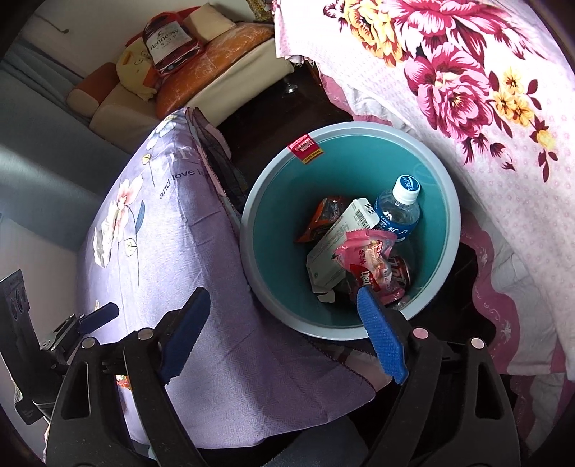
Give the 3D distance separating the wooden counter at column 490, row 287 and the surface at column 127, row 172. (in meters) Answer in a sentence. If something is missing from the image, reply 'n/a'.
n/a

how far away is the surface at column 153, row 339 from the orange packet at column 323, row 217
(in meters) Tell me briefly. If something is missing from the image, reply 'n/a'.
Around 0.282 meters, point to point.

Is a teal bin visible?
yep

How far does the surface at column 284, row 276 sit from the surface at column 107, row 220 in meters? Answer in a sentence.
I'd say 0.428 meters.

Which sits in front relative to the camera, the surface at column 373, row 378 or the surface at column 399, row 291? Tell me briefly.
The surface at column 373, row 378.

